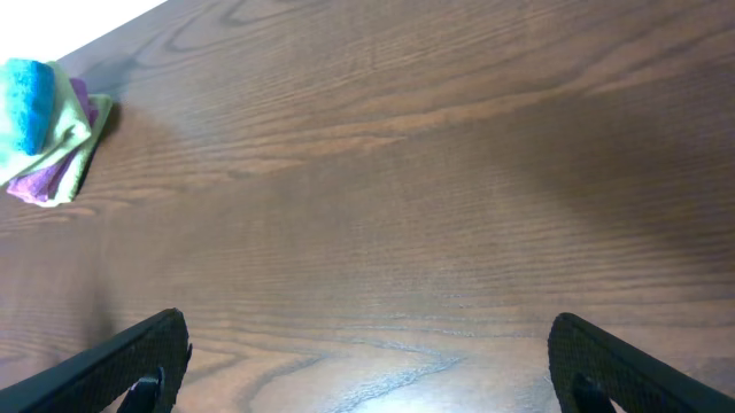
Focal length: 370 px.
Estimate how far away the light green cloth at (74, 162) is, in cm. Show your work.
Actual size ≈ 18.3 cm
Edge pixels: (53, 206), (107, 95)
Size in the image = sqrt((107 - 53)^2 + (206 - 95)^2) = 123 px
Depth = focal length * actual size / size in the image = 370 * 18.3 / 123 = 55.0 cm
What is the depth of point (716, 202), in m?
0.223
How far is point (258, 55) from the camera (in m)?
0.447
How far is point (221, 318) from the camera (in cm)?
35.9
